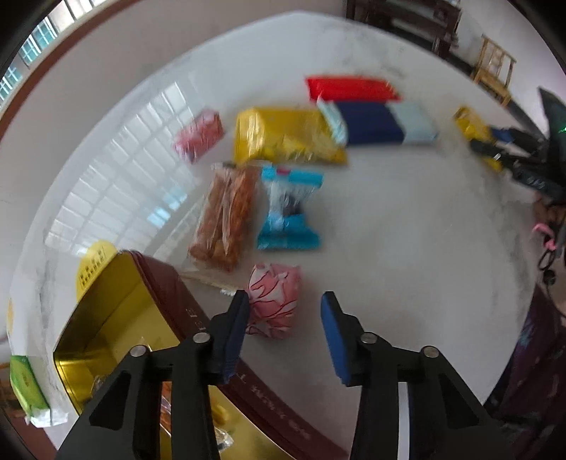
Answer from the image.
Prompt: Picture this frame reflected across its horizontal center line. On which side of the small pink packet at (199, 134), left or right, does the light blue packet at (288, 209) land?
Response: Right

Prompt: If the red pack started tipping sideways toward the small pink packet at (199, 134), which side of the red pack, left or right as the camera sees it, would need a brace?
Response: Left

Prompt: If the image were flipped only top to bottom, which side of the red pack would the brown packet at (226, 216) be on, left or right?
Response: Left

